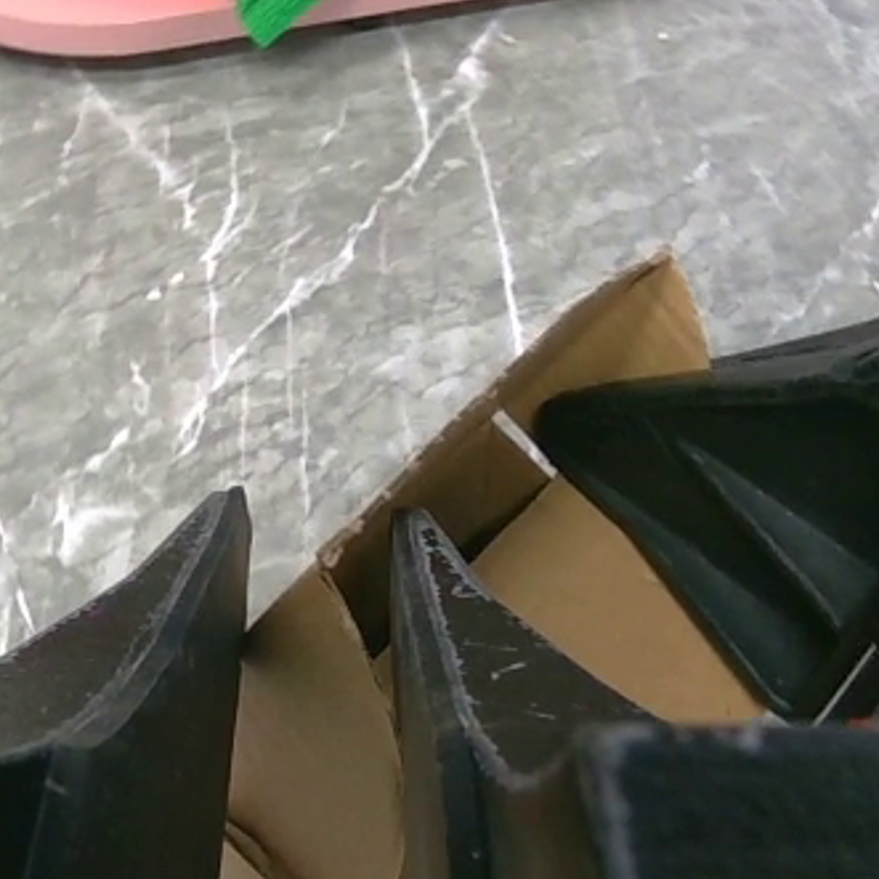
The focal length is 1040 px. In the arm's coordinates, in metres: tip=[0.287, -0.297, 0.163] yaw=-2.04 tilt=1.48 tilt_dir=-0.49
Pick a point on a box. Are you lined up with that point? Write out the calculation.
Box: at (296, 790)
Going straight down, the gripper lands at: (230, 789)
Error right in the image ≈ 0.003 m
Error up in the image ≈ -0.028 m
Image right, in the arm's axes = (cos(yaw), sin(yaw)) = (cos(-2.04), sin(-2.04)) = (-0.452, -0.892)
Image up, in the arm's axes = (-sin(yaw), cos(yaw)) = (0.892, -0.452)
Move = error right × image right + error up × image up = 0.003 × (-0.452, -0.892) + (-0.028) × (0.892, -0.452) = (-0.026, 0.010) m
Goal = tip + move = (0.287, -0.297) + (-0.026, 0.010) = (0.261, -0.287) m
Distance to move = √((-0.026)² + 0.010²) = 0.028 m
Lined up (within 0.02 m)? 0.028 ≥ 0.02, so no
